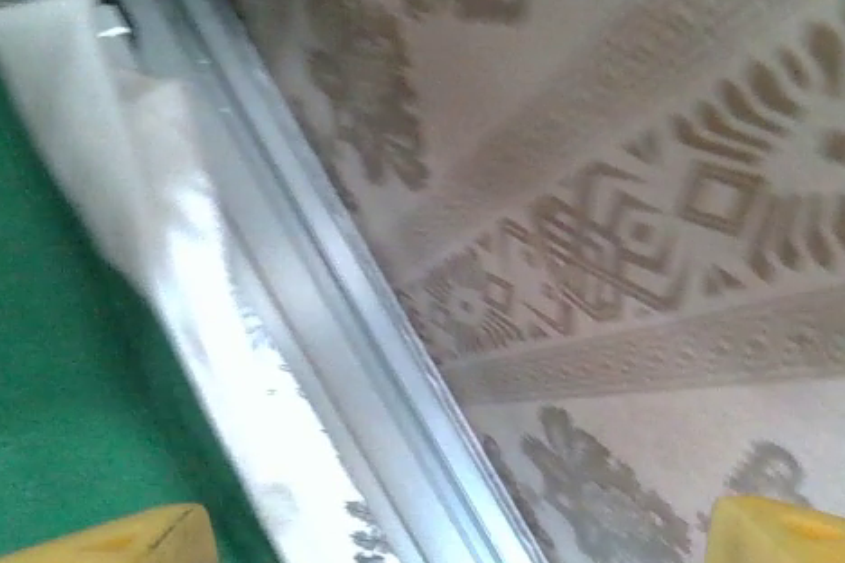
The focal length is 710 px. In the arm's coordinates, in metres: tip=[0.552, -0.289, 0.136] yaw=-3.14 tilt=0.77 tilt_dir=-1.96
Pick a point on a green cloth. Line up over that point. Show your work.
Green cloth: pixel (37, 417)
Spot straight below the gripper: (322, 495)
Gap right in the image ≈ -0.065 m
Gap up in the image ≈ 0.018 m
Image right, in the arm's axes = (cos(yaw), sin(yaw)) = (cos(-3.14), sin(-3.14)) = (-1.000, -0.002)
Image up, in the arm's axes = (-sin(yaw), cos(yaw)) = (0.002, -1.000)
Move = gap right × image right + gap up × image up = -0.065 × (-1.000, -0.002) + 0.018 × (0.002, -1.000) = (0.065, -0.018) m
Goal = tip + move = (0.552, -0.289) + (0.065, -0.018) = (0.617, -0.307) m
Length of the move = √(0.065² + (-0.018)²) = 0.067 m
Already lined up (within 0.02 m)? 0.067 ≥ 0.02, so no
